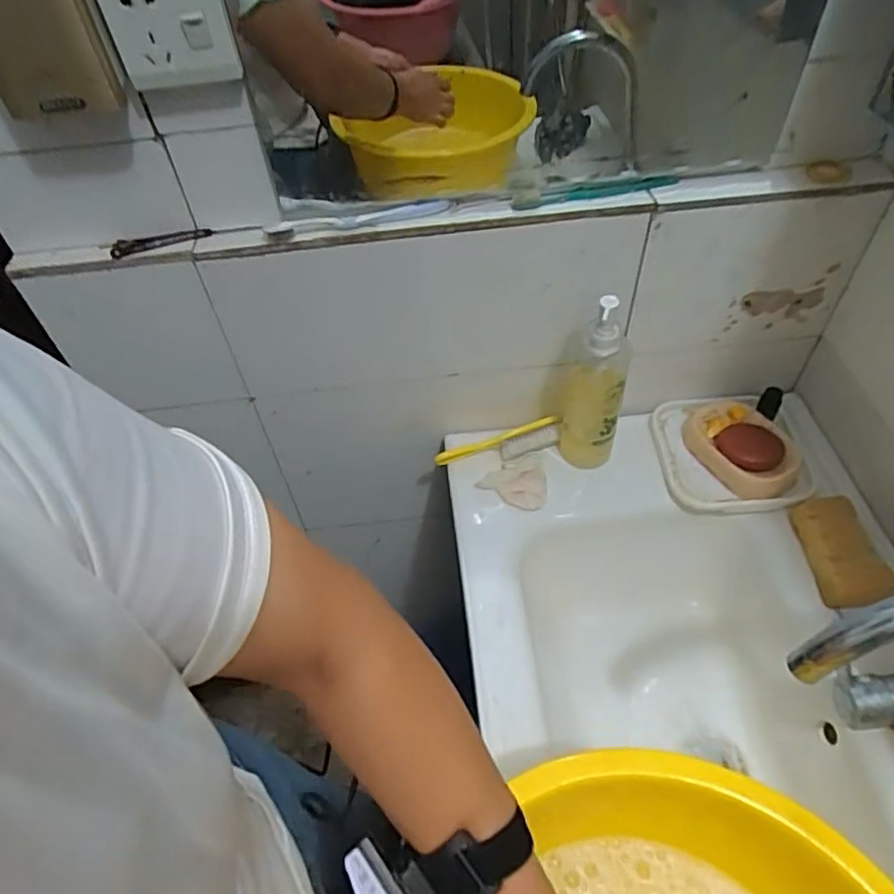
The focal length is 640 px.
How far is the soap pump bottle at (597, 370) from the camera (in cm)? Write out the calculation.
Edges: (612, 294), (576, 467)
Physical size across the line of sight ≈ 20.1 cm
Size in pixels = √((612 - 576)² + (467 - 294)²) = 177 px
Depth = focal length · physical size / size in pixels = 640 · 20.1 / 177 = 72.7 cm
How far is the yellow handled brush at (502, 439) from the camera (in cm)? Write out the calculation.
Edges: (434, 461), (557, 419)
Physical size across the line of sight ≈ 16.2 cm
Size in pixels = √((557 - 434)² + (461 - 419)²) = 130 px
Depth = focal length · physical size / size in pixels = 640 · 16.2 / 130 = 79.8 cm
